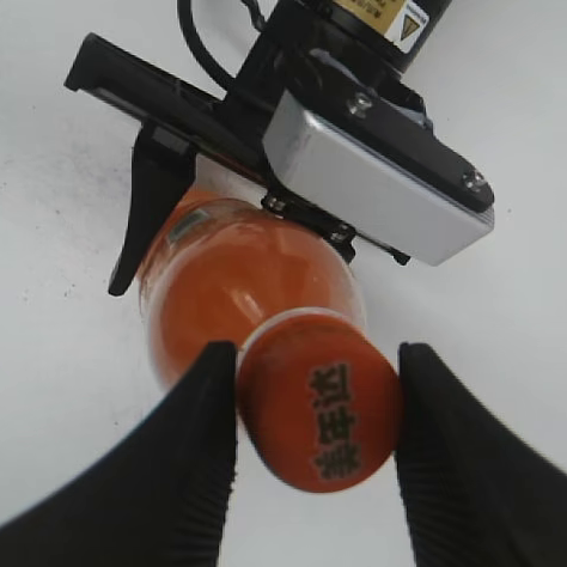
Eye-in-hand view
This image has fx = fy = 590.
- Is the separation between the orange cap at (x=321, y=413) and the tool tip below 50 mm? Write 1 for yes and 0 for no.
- 1
